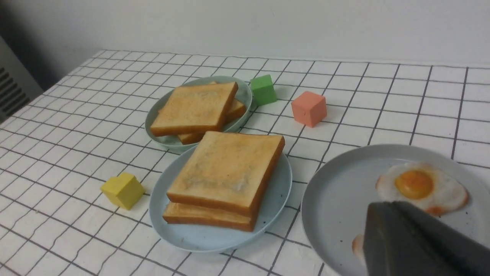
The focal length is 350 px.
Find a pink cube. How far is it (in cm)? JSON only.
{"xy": [308, 105], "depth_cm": 49.0}
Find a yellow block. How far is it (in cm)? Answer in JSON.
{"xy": [123, 190], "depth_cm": 46.3}
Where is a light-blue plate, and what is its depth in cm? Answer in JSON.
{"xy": [201, 239], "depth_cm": 41.1}
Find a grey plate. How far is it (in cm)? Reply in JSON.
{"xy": [341, 193], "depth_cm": 40.7}
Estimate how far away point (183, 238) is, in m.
0.417
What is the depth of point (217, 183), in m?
0.411
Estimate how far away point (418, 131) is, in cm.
45.0
